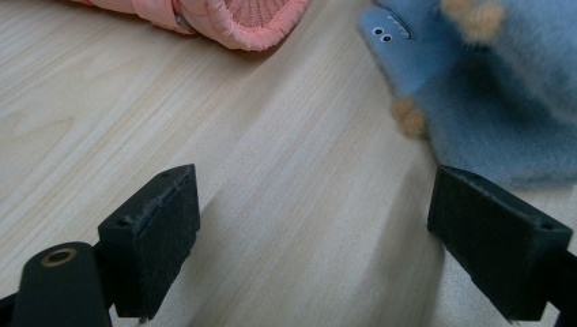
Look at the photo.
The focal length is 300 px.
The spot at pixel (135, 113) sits 12.5 cm from the camera.
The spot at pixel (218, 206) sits 10.6 cm from the camera.
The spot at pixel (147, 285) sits 6.2 cm from the camera.
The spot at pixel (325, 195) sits 10.8 cm from the camera.
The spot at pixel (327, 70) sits 13.8 cm from the camera.
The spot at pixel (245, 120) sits 12.4 cm from the camera.
